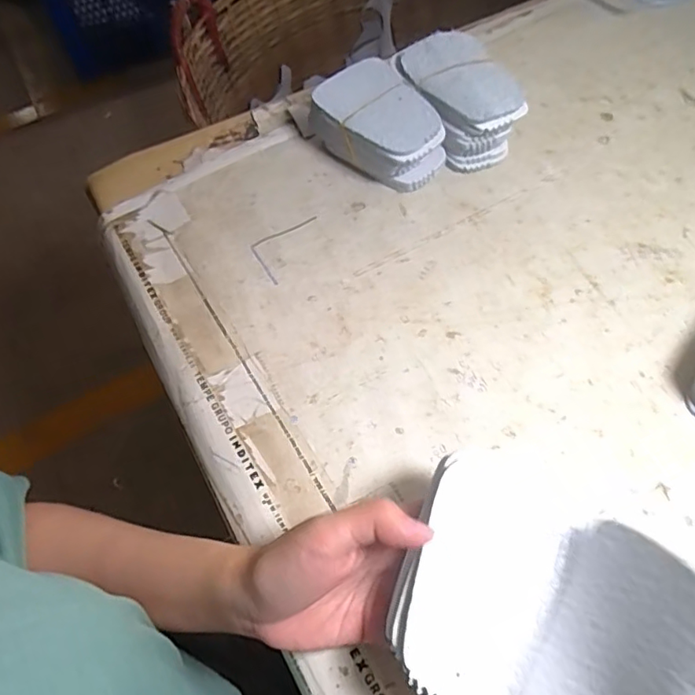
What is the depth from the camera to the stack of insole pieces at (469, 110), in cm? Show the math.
Edge pixels: (434, 32), (502, 160)
Actual span across the view ≈ 11.9 cm
Span in pixels = sqrt((502 - 434)^2 + (160 - 32)^2) = 145 px
Focal length ≈ 540 px
Depth = focal length * actual span / span in pixels = 540 * 11.9 / 145 = 44.3 cm
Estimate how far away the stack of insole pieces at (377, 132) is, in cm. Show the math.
Edge pixels: (328, 77), (427, 181)
Actual span across the view ≈ 11.7 cm
Span in pixels = sqrt((427 - 328)^2 + (181 - 77)^2) = 144 px
Depth = focal length * actual span / span in pixels = 540 * 11.7 / 144 = 43.9 cm
